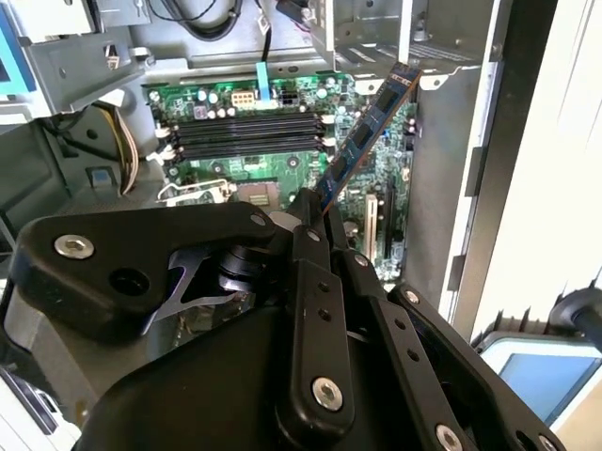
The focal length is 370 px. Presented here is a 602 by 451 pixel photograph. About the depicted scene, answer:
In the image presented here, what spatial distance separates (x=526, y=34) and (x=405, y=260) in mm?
289

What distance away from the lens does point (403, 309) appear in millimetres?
99

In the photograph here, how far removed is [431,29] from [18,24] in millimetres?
284

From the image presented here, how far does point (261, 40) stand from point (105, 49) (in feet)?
0.415

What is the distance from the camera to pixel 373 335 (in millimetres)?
89

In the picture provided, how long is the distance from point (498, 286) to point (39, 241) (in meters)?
0.527

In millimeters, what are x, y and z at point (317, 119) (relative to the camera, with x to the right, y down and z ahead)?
(16, -97, 342)

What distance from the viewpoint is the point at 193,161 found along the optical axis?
0.362m

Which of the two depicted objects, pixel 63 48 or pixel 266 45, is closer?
pixel 63 48

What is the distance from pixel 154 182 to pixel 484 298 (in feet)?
1.034

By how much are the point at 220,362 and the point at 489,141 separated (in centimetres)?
19.7

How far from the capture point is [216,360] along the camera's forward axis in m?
0.067

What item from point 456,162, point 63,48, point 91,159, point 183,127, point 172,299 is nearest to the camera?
point 172,299

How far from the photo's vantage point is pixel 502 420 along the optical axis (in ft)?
0.255

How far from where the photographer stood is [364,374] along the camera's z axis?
3.13 inches

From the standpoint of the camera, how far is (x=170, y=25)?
0.313m

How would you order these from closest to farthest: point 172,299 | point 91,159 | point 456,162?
point 172,299
point 456,162
point 91,159

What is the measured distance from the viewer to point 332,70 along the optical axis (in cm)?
33.2

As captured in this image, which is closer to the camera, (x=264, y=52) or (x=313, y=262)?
(x=313, y=262)

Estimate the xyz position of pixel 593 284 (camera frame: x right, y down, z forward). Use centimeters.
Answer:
(39.9, 8.1, 50.2)

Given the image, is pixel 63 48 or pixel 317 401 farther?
pixel 63 48

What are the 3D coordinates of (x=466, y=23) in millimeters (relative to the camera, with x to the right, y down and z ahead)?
(110, -134, 244)

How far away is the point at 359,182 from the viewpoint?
0.384 meters
